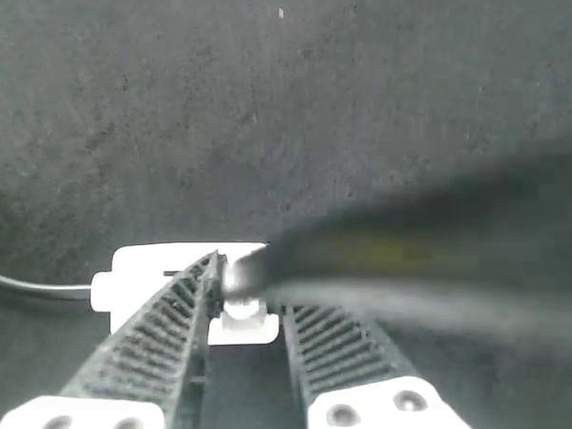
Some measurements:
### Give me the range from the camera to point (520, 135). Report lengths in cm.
About 15.3 cm.

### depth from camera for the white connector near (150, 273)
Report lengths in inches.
About 5.2 in.

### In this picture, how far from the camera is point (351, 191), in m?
About 0.148 m.

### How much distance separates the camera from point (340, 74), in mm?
About 153 mm.

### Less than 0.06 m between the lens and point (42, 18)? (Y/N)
N.

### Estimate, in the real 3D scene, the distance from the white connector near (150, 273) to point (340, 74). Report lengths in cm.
About 9.4 cm.

